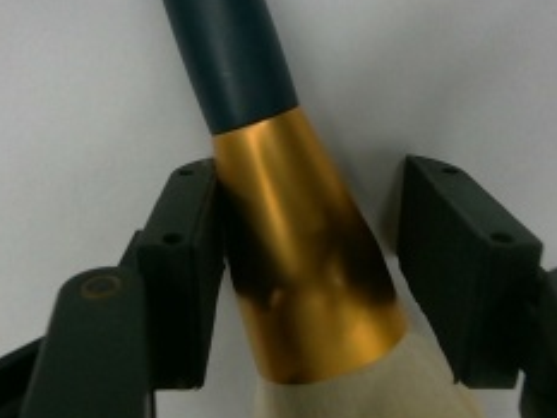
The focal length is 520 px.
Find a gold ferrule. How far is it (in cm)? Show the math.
Position in the image: (310, 279)
Opposite edges: (256, 124), (342, 374)
Size in pixels = √((342 - 256)² + (374 - 124)²) = 264 px
Real size ≈ 4.1 cm
Depth = focal length × real size / size in pixels = 520 × 4.1 / 264 = 8.1 cm
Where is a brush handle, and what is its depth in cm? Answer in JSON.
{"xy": [224, 27], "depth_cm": 7.6}
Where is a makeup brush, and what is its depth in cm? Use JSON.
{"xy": [358, 390], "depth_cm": 8.0}
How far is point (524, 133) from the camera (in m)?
0.102
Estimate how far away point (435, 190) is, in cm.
7.8
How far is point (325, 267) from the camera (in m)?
0.079
